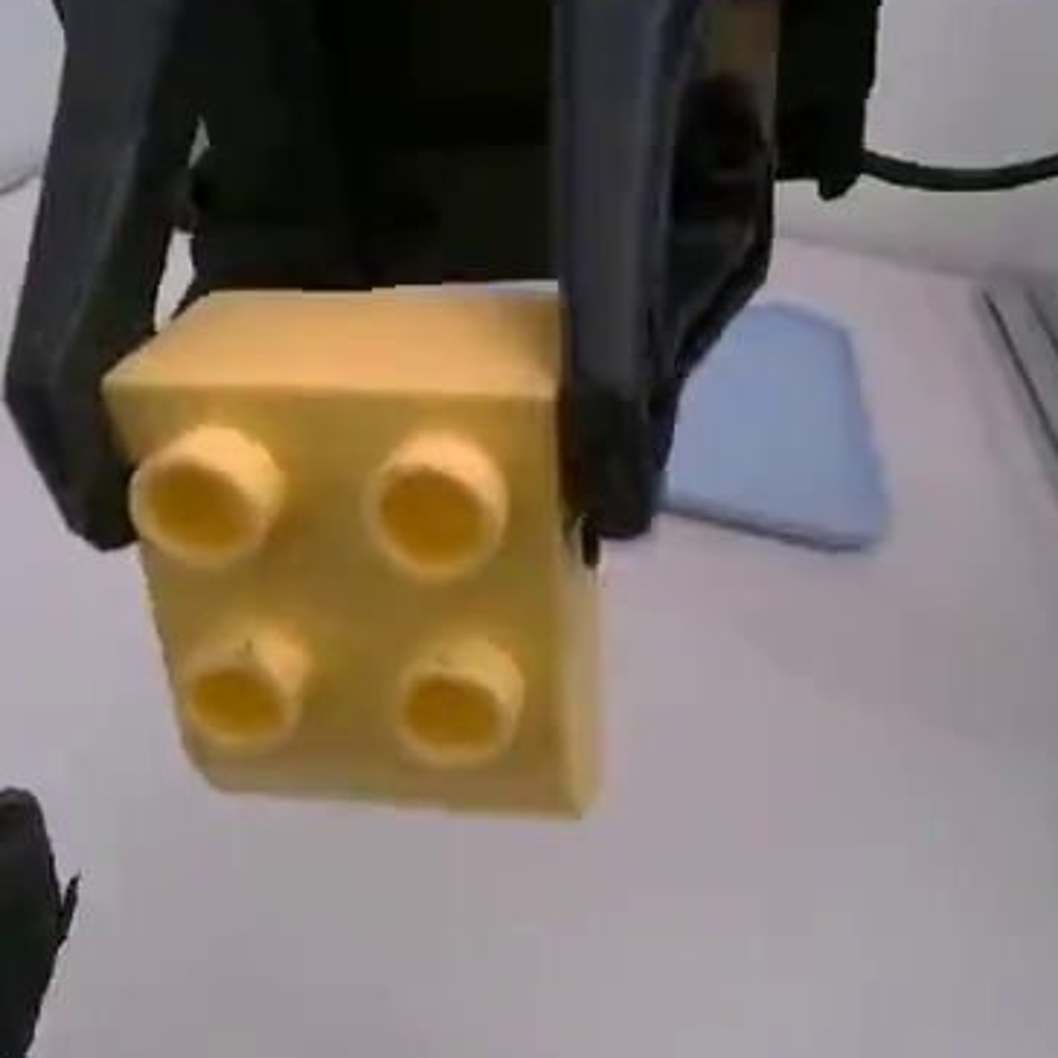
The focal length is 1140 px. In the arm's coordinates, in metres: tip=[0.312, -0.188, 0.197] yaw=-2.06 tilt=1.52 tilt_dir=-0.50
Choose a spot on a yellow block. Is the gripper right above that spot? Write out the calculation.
Yellow block: at (370, 585)
Where the gripper would land: (612, 847)
Offset right in the image ≈ -0.021 m
Offset up in the image ≈ -0.002 m
Image right, in the arm's axes = (cos(yaw), sin(yaw)) = (cos(-2.06), sin(-2.06)) = (-0.470, -0.883)
Image up, in the arm's axes = (-sin(yaw), cos(yaw)) = (0.883, -0.470)
Move = offset right · image right + offset up · image up = -0.021 · (-0.470, -0.883) + (-0.002) · (0.883, -0.470) = (0.008, 0.019) m
New position = tip + move = (0.312, -0.188) + (0.008, 0.019) = (0.320, -0.169) m
Length of the move = √(0.008² + 0.019²) = 0.021 m
Lined up (within 0.02 m)? 0.021 ≥ 0.02, so no
